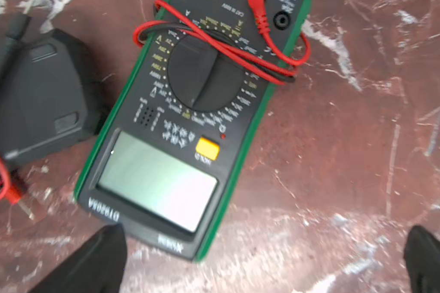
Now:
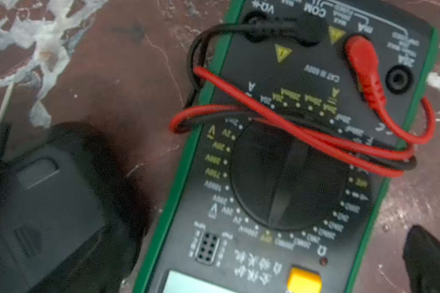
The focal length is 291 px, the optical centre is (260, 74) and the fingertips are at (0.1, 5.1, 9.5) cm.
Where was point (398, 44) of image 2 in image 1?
out of view
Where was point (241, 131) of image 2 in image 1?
[178, 40]
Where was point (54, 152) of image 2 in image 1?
[55, 42]
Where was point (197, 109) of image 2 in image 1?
[152, 23]
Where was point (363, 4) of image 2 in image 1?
out of view
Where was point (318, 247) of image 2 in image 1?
[220, 125]
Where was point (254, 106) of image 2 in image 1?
[187, 22]
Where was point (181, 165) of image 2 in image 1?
[137, 60]
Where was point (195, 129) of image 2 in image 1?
[149, 38]
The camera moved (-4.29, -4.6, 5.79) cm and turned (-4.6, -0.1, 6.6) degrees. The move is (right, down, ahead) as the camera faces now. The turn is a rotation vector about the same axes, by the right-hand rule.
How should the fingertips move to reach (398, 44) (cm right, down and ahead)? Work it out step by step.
Same point in image 1: out of view, so can't triangulate
Depth by eye ≈ 10.8 cm
Right of the camera = (x - centre x) * depth / focal length = (398 - 260) * 10.8 / 291 = 5.1 cm
Down from the camera = (y - centre y) * depth / focal length = (44 - 74) * 10.8 / 291 = -1.1 cm
Offset = (right, down, depth) - fingertips = (5.1, -1.1, 10.8) - (0.1, 5.1, 9.5) = (5.0, -6.2, 1.3) cm
Between the fingers? no
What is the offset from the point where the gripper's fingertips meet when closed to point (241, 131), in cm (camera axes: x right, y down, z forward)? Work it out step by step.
Same point in image 1: (178, 40)
Lens distortion: small
Without the rotation = (178, 40) rotated by (4.6, 0.1, -6.6) degrees = (173, 26)
Disparity in y = 26 - 131 = -105 px
Pixels from centre = 26 - 74 = -48 px
Depth = (focal length * move down - pixels from centre * move ahead) / disparity = (291 * (-4.6) - (-48) * 5.79) / (-105) = (-1338.6 - (-277.92)) / (-105) = -1060.68 / (-105) = 10.1 cm
Right of the camera ≈ -0.7 cm
Down from the camera ≈ 1.8 cm
Offset = (right, down, depth) - fingertips = (-0.7, 1.8, 10.1) - (0.1, 5.1, 9.5) = (-0.8, -3.3, 0.6) cm
Between the fingers? no
